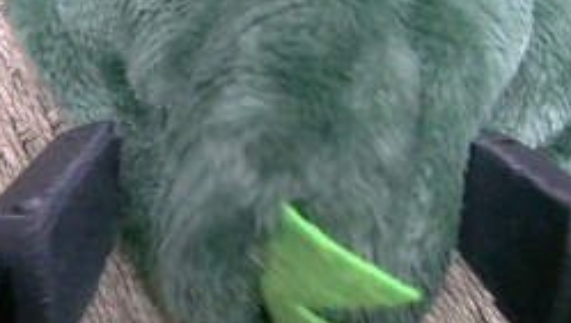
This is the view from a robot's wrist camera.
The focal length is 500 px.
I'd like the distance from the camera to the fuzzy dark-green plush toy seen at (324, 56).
Roughly 3.8 in
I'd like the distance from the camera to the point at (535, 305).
Roughly 3.2 in
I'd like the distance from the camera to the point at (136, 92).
Roughly 3.5 in
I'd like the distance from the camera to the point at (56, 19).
Roughly 3.7 in
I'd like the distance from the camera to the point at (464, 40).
Roughly 4.0 in
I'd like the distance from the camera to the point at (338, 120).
Roughly 3.8 in
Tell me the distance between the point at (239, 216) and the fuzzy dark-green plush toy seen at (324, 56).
Roughly 1.4 in
